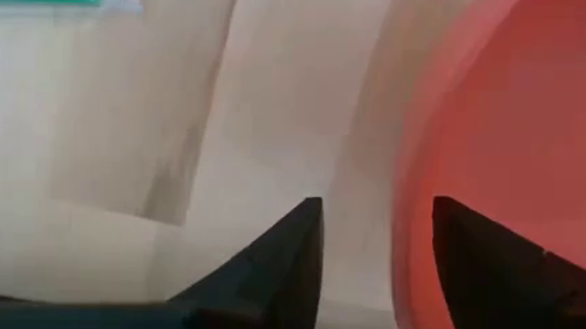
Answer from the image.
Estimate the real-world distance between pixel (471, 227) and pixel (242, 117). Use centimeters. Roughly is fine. 9 cm
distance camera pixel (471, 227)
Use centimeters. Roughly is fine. 8 cm
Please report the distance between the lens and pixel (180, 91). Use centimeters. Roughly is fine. 15 cm
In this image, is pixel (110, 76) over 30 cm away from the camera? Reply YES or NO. NO
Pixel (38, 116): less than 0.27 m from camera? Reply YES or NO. YES
